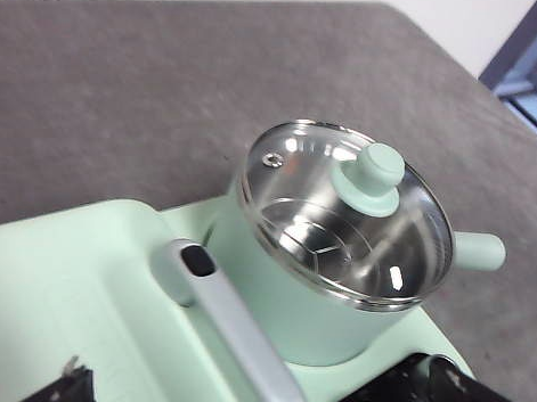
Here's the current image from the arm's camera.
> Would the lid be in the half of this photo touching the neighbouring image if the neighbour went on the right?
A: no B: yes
B
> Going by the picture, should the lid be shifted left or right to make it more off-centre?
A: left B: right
B
